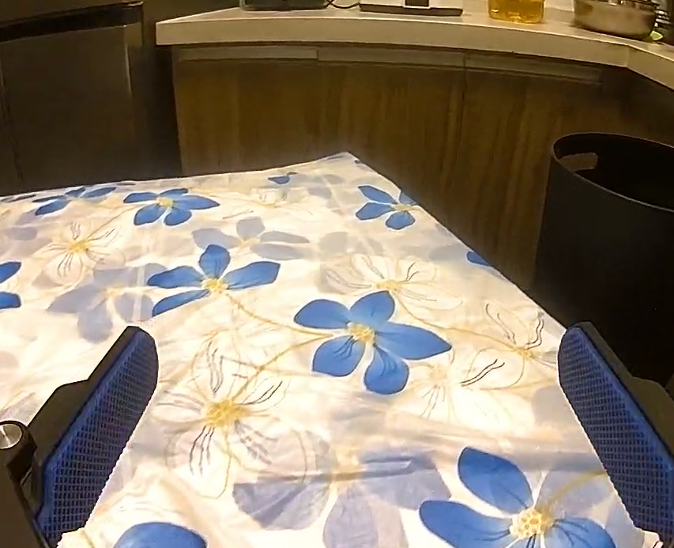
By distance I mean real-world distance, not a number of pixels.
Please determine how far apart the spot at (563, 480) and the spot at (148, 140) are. About 0.962 m.
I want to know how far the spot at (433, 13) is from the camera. About 1.026 m.
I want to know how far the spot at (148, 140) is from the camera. About 0.942 m.
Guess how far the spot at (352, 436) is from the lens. About 0.260 m.
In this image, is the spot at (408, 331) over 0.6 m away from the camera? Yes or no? No.
